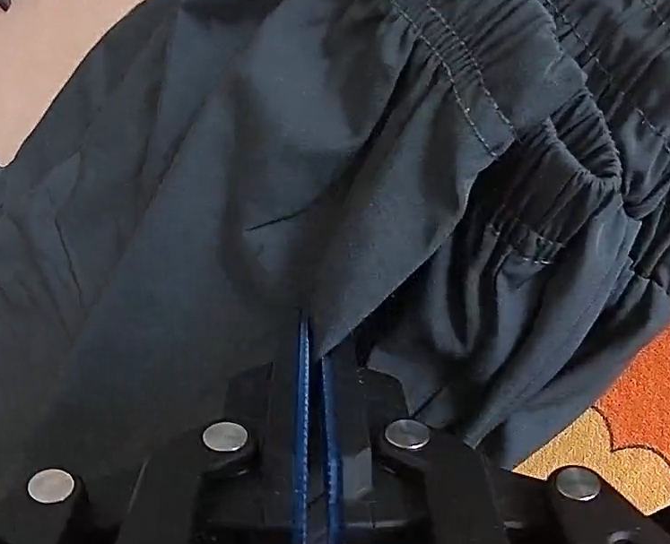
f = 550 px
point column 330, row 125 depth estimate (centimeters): 12.7
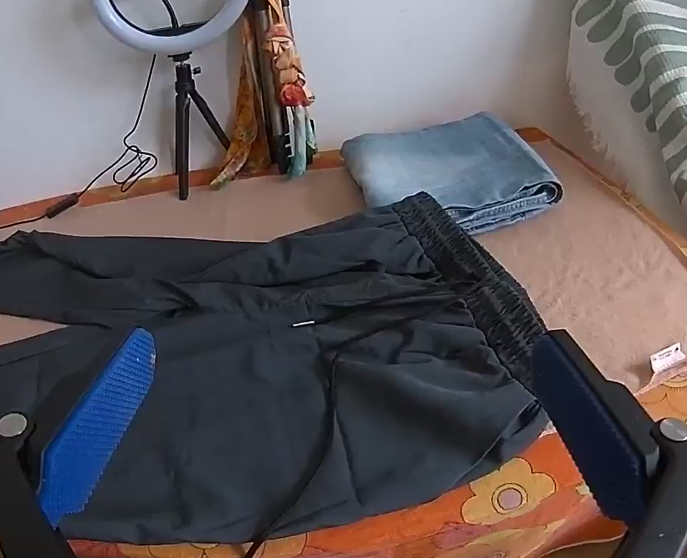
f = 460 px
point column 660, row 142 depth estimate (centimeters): 55.9
